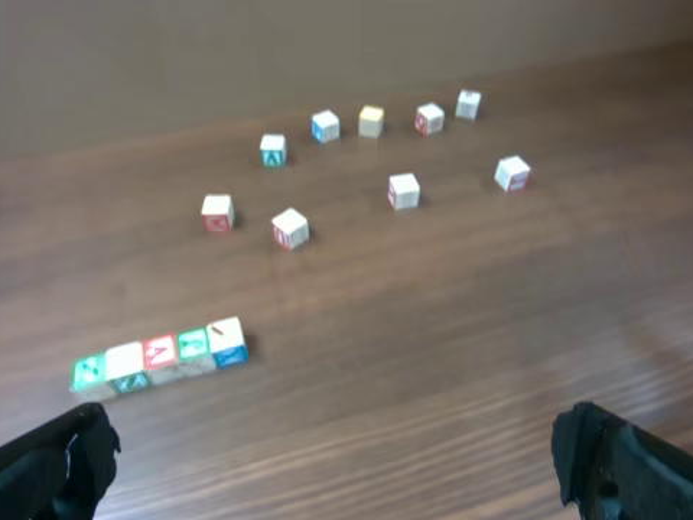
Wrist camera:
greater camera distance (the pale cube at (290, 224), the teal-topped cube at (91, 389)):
pale cube
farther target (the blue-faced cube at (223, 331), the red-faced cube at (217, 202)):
red-faced cube
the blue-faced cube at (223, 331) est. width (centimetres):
3
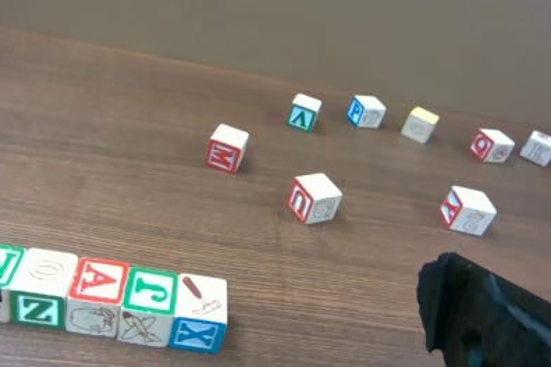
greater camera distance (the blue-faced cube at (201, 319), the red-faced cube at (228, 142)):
red-faced cube
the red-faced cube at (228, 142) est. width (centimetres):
3
